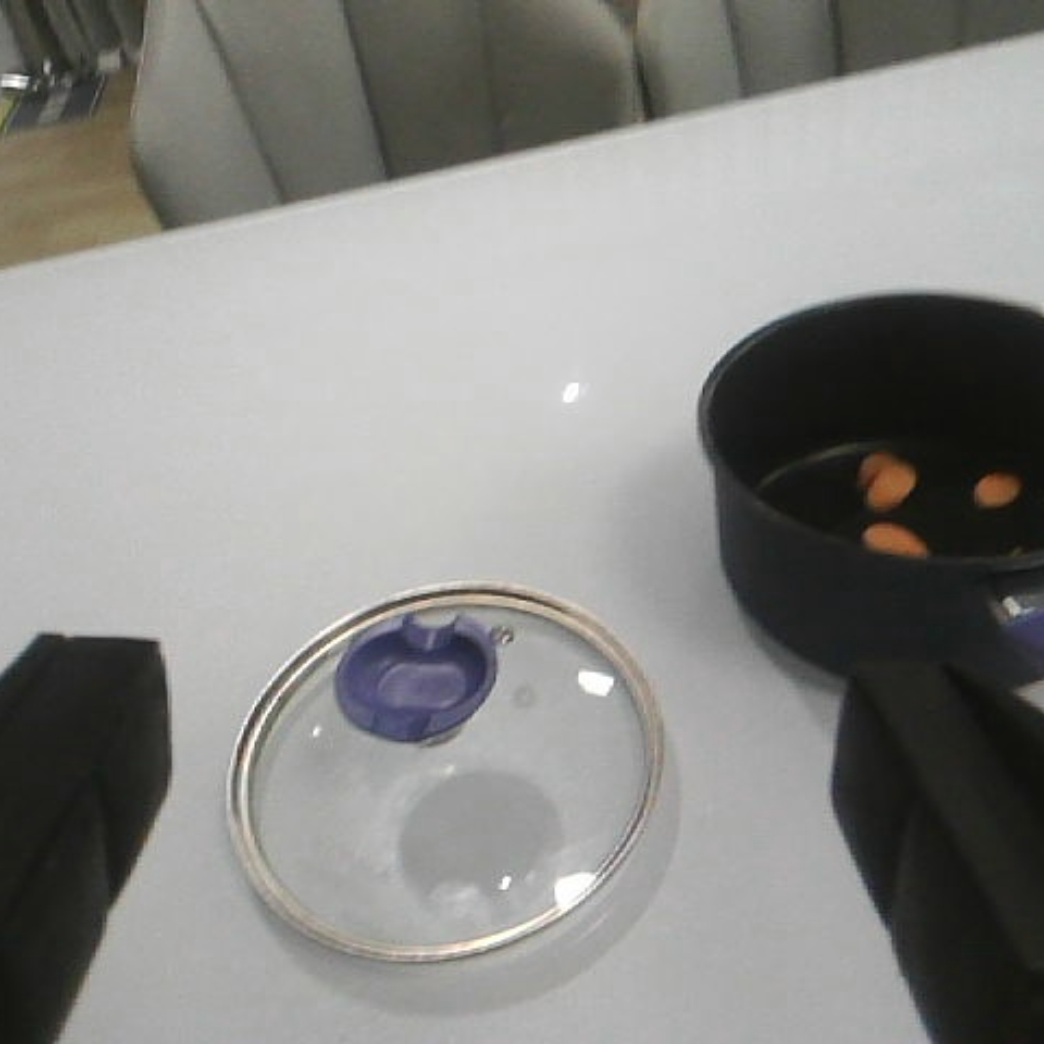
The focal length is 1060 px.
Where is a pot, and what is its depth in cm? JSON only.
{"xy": [971, 392], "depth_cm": 46.9}
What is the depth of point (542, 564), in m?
0.498
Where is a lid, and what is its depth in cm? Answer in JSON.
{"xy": [444, 777], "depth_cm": 42.1}
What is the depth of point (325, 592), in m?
0.509
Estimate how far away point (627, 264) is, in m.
0.700
